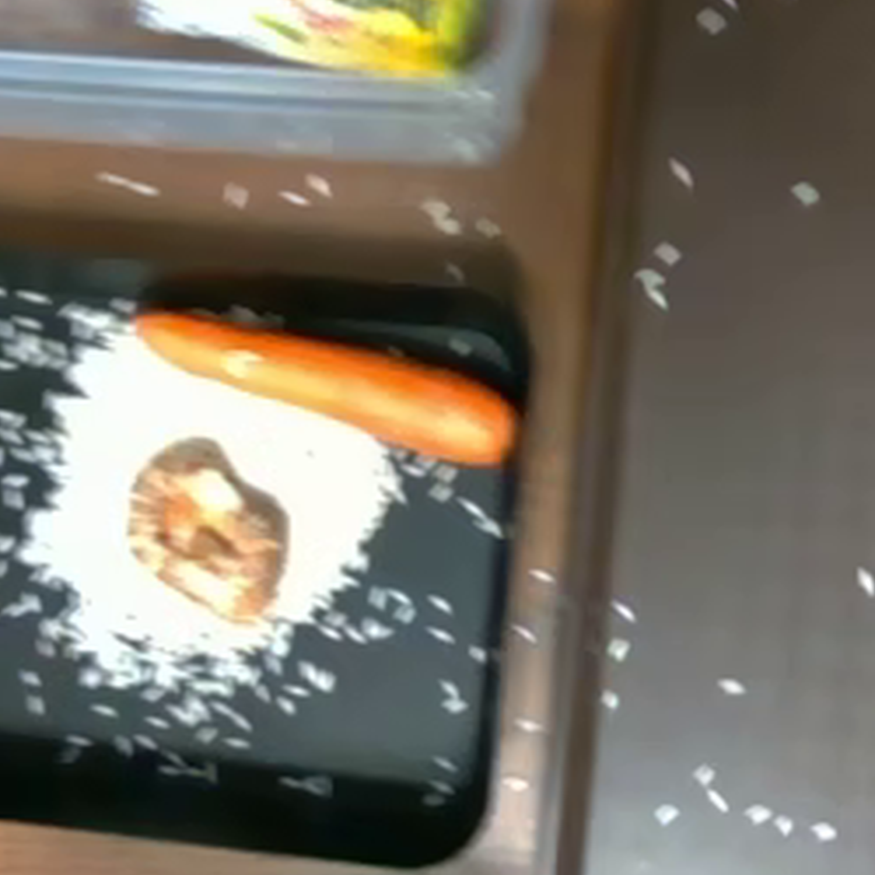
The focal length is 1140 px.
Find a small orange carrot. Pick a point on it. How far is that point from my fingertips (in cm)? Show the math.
Where the fingertips would meet: pixel (498, 788), depth: about 9.5 cm
Small orange carrot: pixel (425, 407), depth: about 37.9 cm
Ahead = object depth - fingertip depth = 37.9 - 9.5 = 28.4 cm
Right of the fingertips: about -2.7 cm
Down from the fingertips: about -2.7 cm
Straight-line distance = sqrt(ahead^2 + right^2 + down^2) = sqrt(28.4^2 + (-2.7)^2 + (-2.7)^2) = 28.7 cm
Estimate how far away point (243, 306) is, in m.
0.41
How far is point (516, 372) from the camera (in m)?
0.40
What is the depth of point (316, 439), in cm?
40.0
